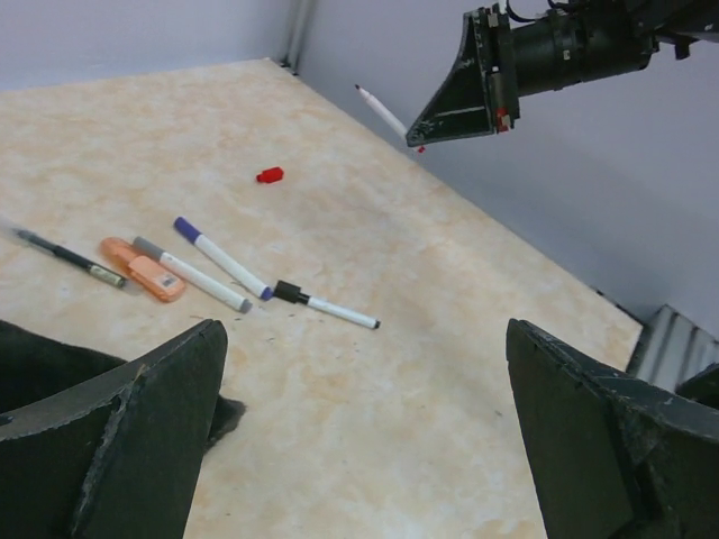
Which one is less deep in the scene, the surface at (81,357) or the surface at (406,440)?
The surface at (81,357), I think.
Less than 100cm from the camera: is that where the surface at (452,125) is? Return a boolean.
true
The surface at (452,125) and the surface at (455,347): distance (cm)? A rough figure will do.
I'd say 21cm.
Taking depth into account, what's the distance between the surface at (81,357) and the surface at (586,140) (cm)? A rough figure will do.
Roughly 63cm in a straight line.
Give me the depth of the surface at (586,140). Use cm. A rough figure will do.
Estimated at 64cm.
i need the depth for the surface at (455,347)
Use cm. A rough figure will do.
Depth: 48cm.
Is the surface at (563,329) more than 24cm from where the picture was taken? Return a boolean.
true
Say whether the surface at (196,297) is located less than 20cm from the camera that shot this. Return a boolean.
false
